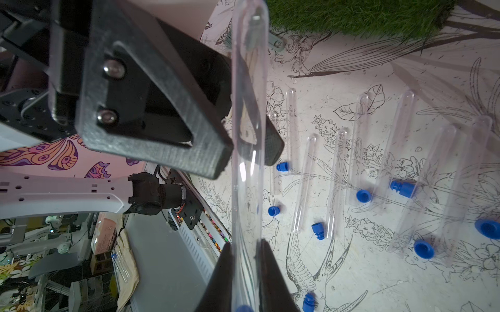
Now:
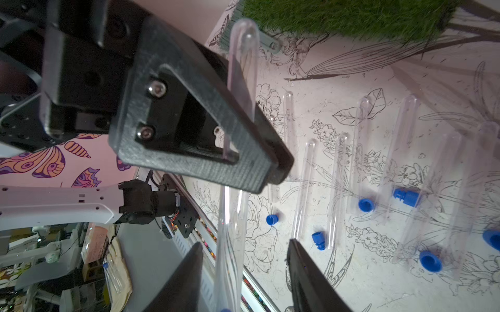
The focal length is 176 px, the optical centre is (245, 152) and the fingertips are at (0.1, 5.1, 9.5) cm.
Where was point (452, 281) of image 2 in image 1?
[444, 268]
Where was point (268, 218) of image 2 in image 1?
[270, 210]
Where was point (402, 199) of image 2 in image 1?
[399, 191]
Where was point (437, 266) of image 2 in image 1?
[430, 253]
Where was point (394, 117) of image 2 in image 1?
[392, 112]
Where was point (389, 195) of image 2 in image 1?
[386, 187]
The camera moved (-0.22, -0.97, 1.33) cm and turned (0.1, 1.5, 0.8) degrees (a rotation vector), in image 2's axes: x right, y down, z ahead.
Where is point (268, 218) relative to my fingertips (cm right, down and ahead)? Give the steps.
In image 1: (270, 210)
Lens distortion: small
With the camera's turn undone = (270, 210) rotated by (-0.1, -1.5, -0.8) degrees = (266, 210)
Disparity in y = 210 - 218 = -8 px, too small to triangulate
Estimated depth ≈ 29.9 cm
Right of the camera ≈ 3.9 cm
Down from the camera ≈ 10.5 cm
Offset = (right, down, depth) - fingertips = (3.9, 10.5, 29.9) - (0.1, 5.1, 9.5) = (3.8, 5.4, 20.4) cm
Would closing now pinch that exact spot? no
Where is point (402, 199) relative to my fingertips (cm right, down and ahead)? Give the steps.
In image 1: (399, 191)
Lens distortion: small
With the camera's turn undone = (399, 191) rotated by (-0.1, -1.5, -0.8) degrees = (392, 188)
Disparity in y = 188 - 199 = -11 px
Pixels from centre = 188 - 152 = 36 px
Depth = (focal length * move down - pixels from centre * move ahead) / disparity = (176 * (-0.97) - 36 * 1.33) / (-11) = (-170.72 - 47.88) / (-11) = -218.6 / (-11) = 19.9 cm
Right of the camera ≈ 17.8 cm
Down from the camera ≈ 5.0 cm
Offset = (right, down, depth) - fingertips = (17.8, 5.0, 19.9) - (0.1, 5.1, 9.5) = (17.7, -0.1, 10.4) cm
Would closing now pinch that exact spot? no
